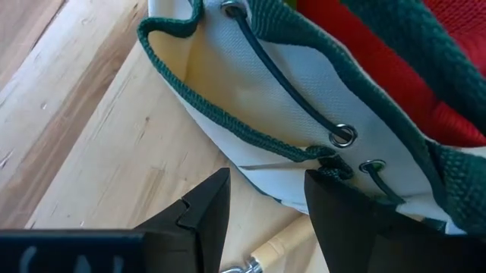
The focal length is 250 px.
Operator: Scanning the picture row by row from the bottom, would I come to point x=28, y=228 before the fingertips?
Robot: yes
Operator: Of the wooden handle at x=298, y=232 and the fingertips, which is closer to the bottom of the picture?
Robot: the wooden handle at x=298, y=232
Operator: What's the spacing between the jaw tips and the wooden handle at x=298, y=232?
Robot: 126 millimeters
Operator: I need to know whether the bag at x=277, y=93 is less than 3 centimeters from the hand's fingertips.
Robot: no
